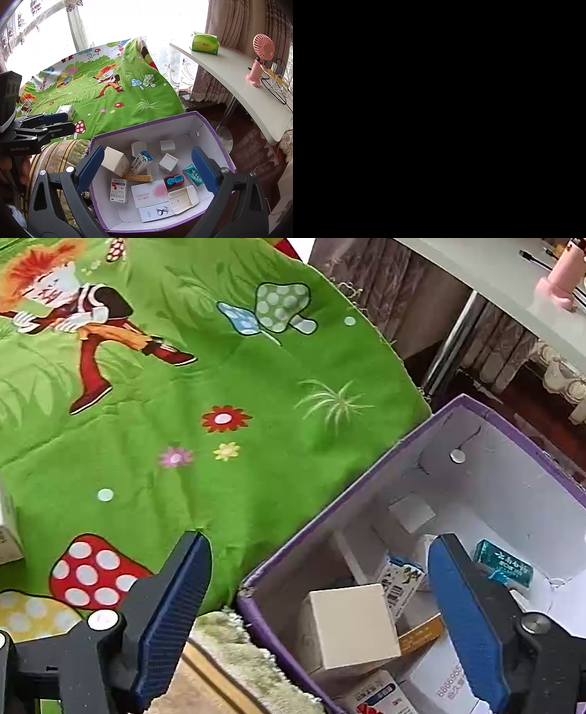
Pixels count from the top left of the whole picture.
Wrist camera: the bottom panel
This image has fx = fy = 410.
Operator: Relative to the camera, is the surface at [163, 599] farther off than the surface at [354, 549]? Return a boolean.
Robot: false
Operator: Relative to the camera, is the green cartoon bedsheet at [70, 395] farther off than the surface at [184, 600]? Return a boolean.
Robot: true
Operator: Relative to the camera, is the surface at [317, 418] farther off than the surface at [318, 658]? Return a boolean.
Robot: true
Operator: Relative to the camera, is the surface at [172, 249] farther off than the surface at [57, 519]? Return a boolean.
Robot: true
